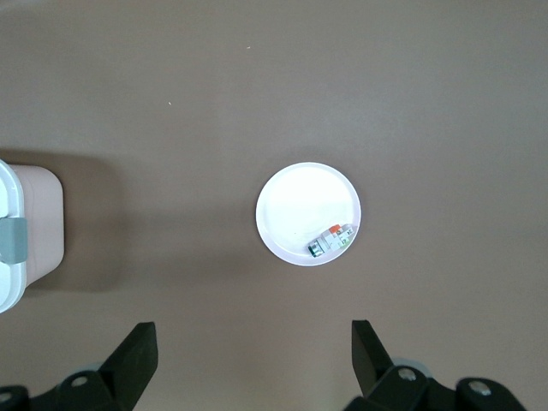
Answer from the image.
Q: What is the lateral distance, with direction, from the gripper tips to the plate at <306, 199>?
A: Approximately 7.0 cm to the right.
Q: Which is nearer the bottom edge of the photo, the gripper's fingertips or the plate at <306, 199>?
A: The gripper's fingertips are closer to the bottom edge than the plate at <306, 199>.
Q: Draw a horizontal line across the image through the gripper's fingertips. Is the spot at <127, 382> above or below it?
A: The spot at <127, 382> appears below the gripper's fingertips in the image.
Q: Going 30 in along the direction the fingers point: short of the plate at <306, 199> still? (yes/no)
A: no
